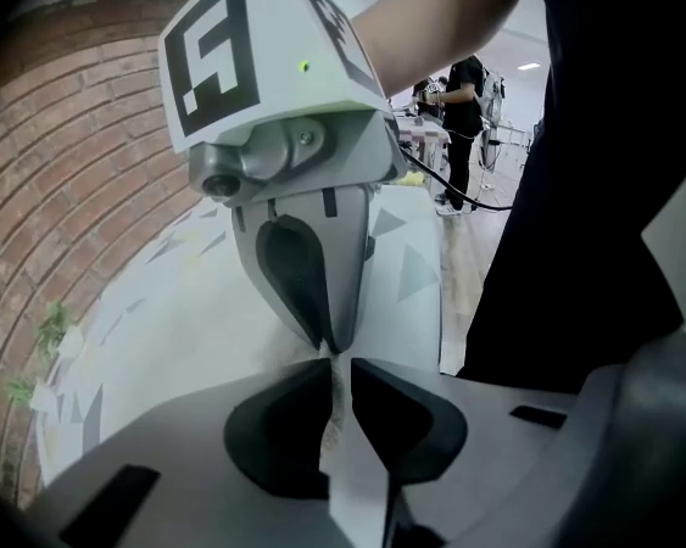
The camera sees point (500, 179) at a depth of 2077 millimeters.
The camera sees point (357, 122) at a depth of 71 millimeters.
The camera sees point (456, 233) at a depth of 1420 millimeters.
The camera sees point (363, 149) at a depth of 75 millimeters.
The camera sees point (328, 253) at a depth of 104 millimeters.
